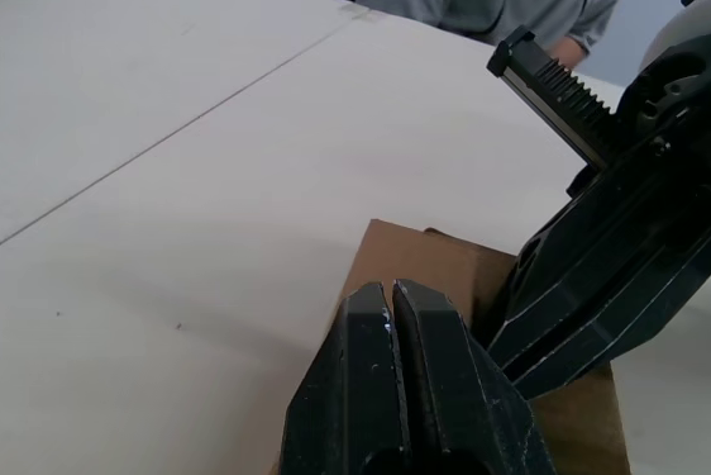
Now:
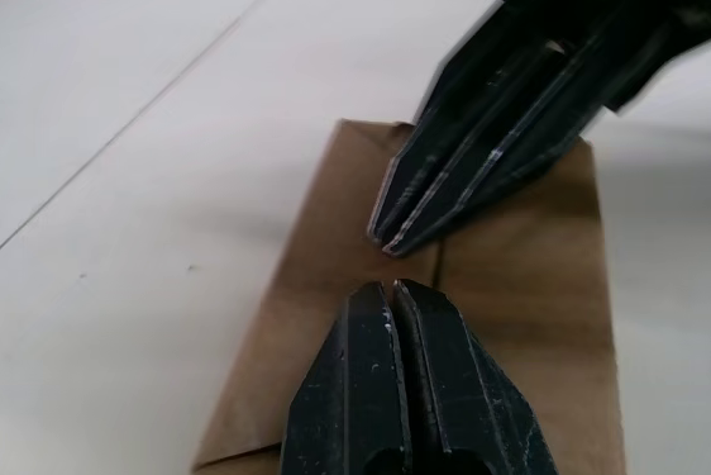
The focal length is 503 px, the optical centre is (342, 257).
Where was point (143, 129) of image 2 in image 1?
[142, 166]
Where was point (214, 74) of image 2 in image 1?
[220, 129]
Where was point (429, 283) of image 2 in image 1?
hidden
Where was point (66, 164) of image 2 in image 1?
[54, 182]
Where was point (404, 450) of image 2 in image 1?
on the gripper
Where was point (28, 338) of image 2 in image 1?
out of view
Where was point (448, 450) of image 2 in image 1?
on the gripper
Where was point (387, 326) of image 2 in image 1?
on the gripper
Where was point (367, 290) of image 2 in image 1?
on the gripper
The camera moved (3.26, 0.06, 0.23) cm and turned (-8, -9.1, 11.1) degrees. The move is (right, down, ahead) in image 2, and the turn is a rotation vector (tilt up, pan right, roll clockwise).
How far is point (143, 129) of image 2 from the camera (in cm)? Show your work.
Same point in image 1: (142, 166)
Lens distortion: small
Without the rotation = (142, 166) rotated by (8, 9.1, -11.1) degrees = (205, 131)
Shift in x = 205 - 143 = 62 px
Pixels from centre = 205 - 342 = -137 px
Depth = (focal length * move right - pixels from centre * move ahead) / shift = (503 * 3.26 - (-137) * 0.23) / 62 = (1639.78 - (-31.51)) / 62 = 1671.29 / 62 = 27.0 cm
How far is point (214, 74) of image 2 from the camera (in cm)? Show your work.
Same point in image 1: (220, 129)
Lens distortion: small
Without the rotation = (220, 129) rotated by (8, 9.1, -11.1) degrees = (269, 75)
Shift in x = 269 - 214 = 55 px
Pixels from centre = 269 - 342 = -73 px
Depth = (focal length * move right - pixels from centre * move ahead) / shift = (503 * 3.26 - (-73) * 0.23) / 55 = (1639.78 - (-16.79)) / 55 = 1656.57 / 55 = 30.1 cm
